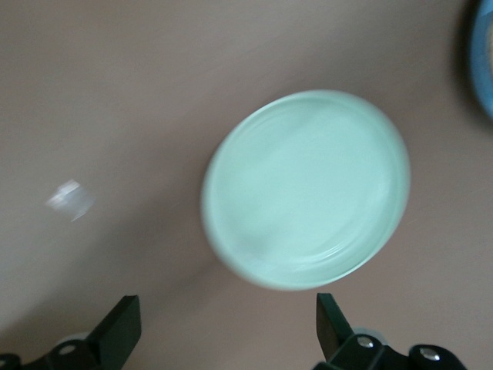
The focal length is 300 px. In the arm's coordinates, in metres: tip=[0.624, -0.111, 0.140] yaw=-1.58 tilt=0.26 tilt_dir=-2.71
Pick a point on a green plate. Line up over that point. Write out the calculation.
Green plate: at (305, 192)
Spot straight below the gripper: (222, 208)
Error right in the image ≈ 0.086 m
Error up in the image ≈ 0.009 m
Image right, in the arm's axes = (cos(yaw), sin(yaw)) = (cos(-1.58), sin(-1.58)) = (-0.009, -1.000)
Image up, in the arm's axes = (-sin(yaw), cos(yaw)) = (1.000, -0.009)
Move = error right × image right + error up × image up = 0.086 × (-0.009, -1.000) + 0.009 × (1.000, -0.009) = (0.008, -0.086) m
Goal = tip + move = (0.624, -0.111) + (0.008, -0.086) = (0.632, -0.197) m
Length of the move = √(0.008² + (-0.086)²) = 0.086 m
Lined up before the move (within 0.02 m)? 0.086 ≥ 0.02, so no
